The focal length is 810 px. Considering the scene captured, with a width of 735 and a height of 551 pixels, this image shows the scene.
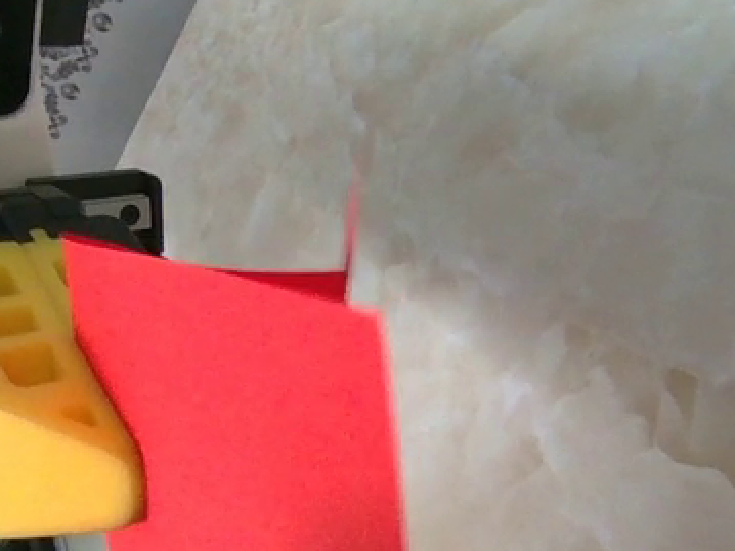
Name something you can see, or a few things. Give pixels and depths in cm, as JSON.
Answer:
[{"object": "paper", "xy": [246, 451], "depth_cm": 10.2}]

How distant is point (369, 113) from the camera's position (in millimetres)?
371

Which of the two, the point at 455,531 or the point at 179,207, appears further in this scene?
the point at 179,207

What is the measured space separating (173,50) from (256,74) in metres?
0.163

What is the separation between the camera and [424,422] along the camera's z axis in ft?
0.903

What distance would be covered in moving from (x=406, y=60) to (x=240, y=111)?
5.73 inches

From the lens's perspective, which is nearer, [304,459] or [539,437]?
[304,459]

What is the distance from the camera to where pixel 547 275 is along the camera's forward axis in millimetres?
259

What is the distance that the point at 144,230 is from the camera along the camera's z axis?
215 mm

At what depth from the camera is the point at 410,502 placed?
0.266 m

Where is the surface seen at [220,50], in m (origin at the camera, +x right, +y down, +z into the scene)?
(-0.097, -0.146, 0.535)

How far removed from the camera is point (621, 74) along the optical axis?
10.54 inches

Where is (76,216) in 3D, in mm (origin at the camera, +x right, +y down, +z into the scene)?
(-65, -13, 176)

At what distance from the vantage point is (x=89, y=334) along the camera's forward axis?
137 millimetres

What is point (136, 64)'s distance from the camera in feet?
2.139

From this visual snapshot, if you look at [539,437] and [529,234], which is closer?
[539,437]

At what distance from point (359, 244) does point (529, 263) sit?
0.093 m

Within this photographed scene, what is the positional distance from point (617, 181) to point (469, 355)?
0.070 meters
